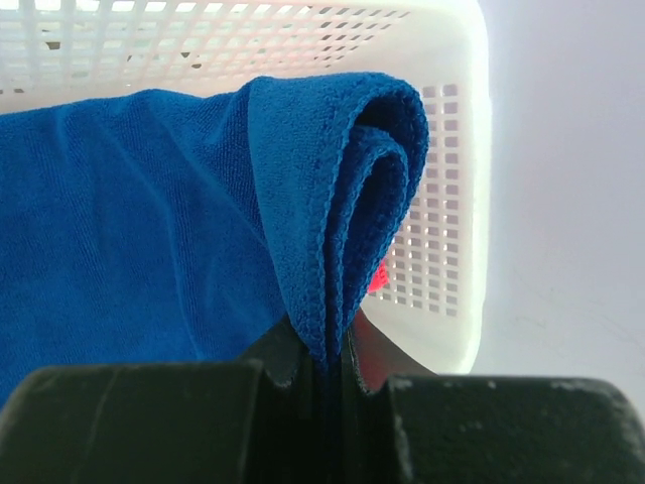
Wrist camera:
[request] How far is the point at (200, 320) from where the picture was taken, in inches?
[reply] That's 7.5 in.
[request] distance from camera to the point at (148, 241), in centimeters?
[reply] It's about 18.7 cm away.
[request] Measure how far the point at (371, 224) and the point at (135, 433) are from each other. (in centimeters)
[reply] Approximately 9.1 cm.
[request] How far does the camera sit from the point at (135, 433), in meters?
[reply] Estimated at 0.030 m.
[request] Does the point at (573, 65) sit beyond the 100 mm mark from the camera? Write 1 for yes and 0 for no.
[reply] 1
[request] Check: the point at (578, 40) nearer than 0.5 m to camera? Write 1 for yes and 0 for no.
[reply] 1
